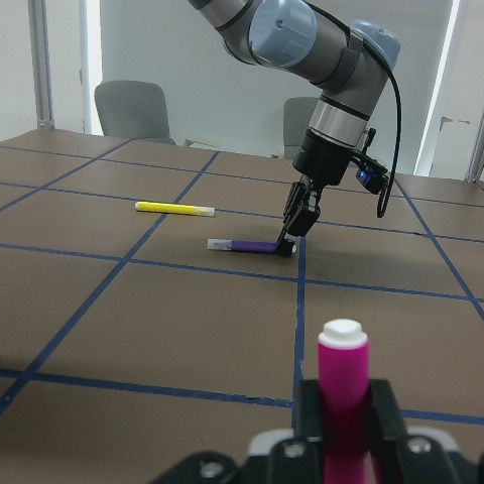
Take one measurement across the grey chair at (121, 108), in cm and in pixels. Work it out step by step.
Actual size ≈ 28.3 cm
Edge pixels: (96, 106), (166, 113)
Size in the image = √((166 − 96)² + (113 − 106)²) = 70 px
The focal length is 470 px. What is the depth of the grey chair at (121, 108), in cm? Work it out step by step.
Depth = focal length × actual size ÷ size in the image = 470 × 28.3 ÷ 70 = 190.0 cm
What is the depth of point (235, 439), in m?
0.373
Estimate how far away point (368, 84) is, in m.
0.599
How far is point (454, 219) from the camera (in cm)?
98.0
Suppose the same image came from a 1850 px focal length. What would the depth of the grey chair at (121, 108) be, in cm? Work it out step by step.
Depth = focal length × actual size ÷ size in the image = 1850 × 28.3 ÷ 70 = 747.9 cm
